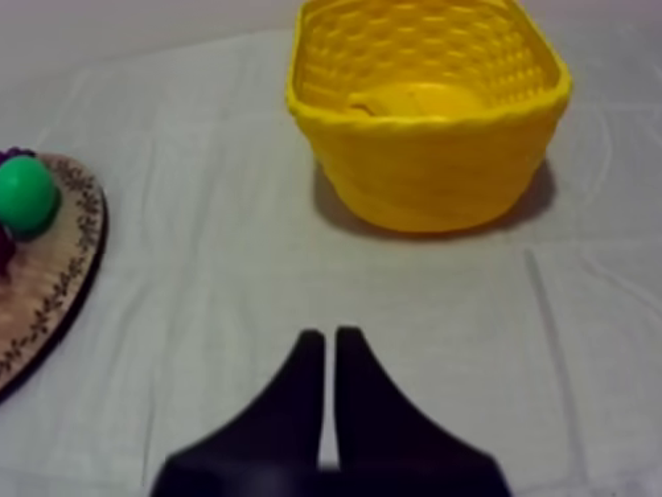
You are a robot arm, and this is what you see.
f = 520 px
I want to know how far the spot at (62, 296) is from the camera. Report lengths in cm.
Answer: 33.5 cm
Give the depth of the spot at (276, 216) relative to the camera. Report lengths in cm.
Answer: 37.8 cm
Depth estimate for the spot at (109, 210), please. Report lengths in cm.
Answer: 40.7 cm
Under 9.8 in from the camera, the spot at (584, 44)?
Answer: no
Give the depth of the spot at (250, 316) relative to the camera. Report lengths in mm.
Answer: 321 mm
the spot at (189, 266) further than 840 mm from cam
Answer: no
